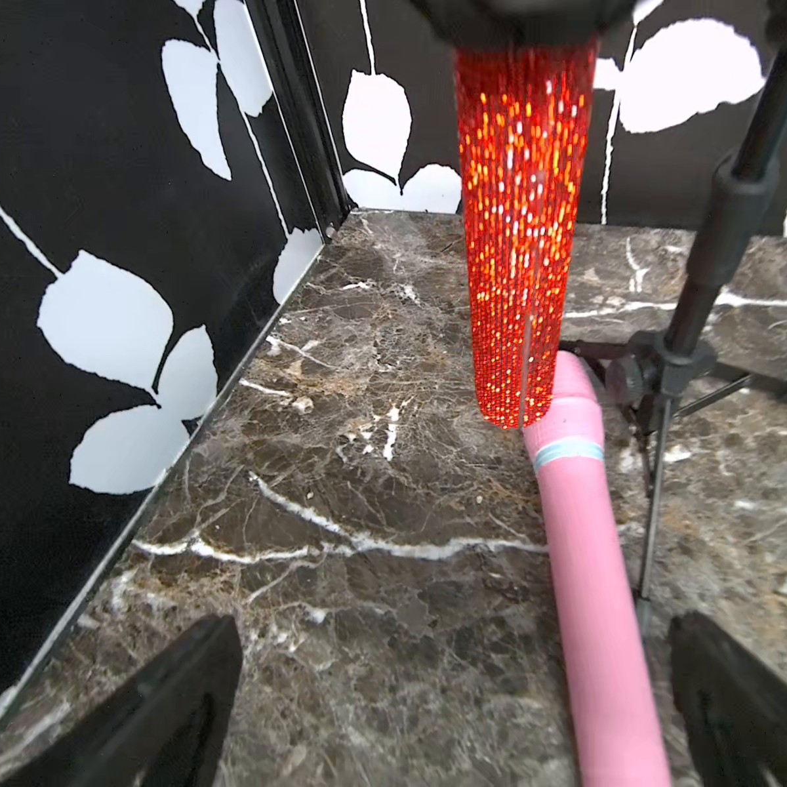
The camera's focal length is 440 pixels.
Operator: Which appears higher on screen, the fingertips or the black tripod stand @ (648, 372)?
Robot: the black tripod stand @ (648, 372)
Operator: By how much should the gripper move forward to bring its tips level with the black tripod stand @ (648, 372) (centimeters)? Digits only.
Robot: 13.4
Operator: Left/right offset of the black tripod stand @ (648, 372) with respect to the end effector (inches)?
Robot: 3.8 right
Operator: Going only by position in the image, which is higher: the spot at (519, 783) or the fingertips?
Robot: the fingertips
